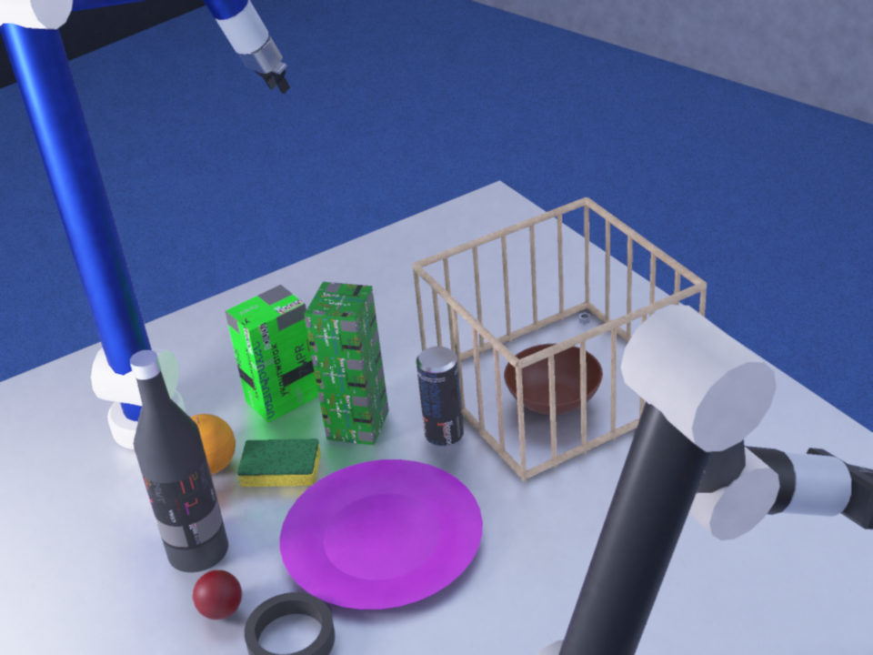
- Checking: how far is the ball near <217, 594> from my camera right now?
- approx. 1.39 metres
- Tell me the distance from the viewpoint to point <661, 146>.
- approx. 4.04 metres
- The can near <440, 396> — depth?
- approx. 1.58 metres
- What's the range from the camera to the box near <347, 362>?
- approx. 1.57 metres
